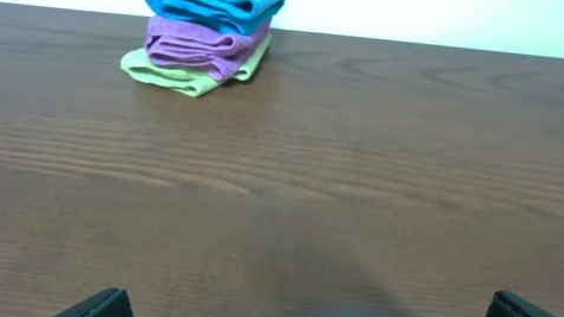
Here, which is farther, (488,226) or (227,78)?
(227,78)

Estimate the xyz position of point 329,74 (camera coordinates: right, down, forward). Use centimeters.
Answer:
(6.2, -10.7, 49.5)

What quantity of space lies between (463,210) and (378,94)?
0.625 ft

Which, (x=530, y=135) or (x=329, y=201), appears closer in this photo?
(x=329, y=201)

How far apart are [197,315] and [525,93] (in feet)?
1.601

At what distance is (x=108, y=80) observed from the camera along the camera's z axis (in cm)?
45.0

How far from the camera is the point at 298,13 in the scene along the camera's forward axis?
588mm

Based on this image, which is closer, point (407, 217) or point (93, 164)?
point (407, 217)

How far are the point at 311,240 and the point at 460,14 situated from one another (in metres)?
0.468

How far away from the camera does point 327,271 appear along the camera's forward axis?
27.0 centimetres

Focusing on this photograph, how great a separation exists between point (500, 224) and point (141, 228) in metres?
0.289

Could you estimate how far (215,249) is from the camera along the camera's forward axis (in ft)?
0.917

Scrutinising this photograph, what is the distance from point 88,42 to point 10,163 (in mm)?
239

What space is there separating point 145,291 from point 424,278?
0.630 feet

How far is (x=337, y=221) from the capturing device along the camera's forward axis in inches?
12.04

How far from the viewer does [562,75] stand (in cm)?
54.1

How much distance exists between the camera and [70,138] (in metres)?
0.368

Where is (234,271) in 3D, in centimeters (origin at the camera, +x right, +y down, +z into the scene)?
(-3.2, 7.8, 26.7)

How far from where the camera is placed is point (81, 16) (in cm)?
58.5

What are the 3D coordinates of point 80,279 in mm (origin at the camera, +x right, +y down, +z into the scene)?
(-132, 80, 256)

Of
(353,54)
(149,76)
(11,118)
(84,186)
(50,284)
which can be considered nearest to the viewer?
(50,284)

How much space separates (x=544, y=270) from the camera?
0.278m

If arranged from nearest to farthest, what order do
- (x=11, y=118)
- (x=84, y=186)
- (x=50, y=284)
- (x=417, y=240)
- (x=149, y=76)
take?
1. (x=50, y=284)
2. (x=417, y=240)
3. (x=84, y=186)
4. (x=11, y=118)
5. (x=149, y=76)
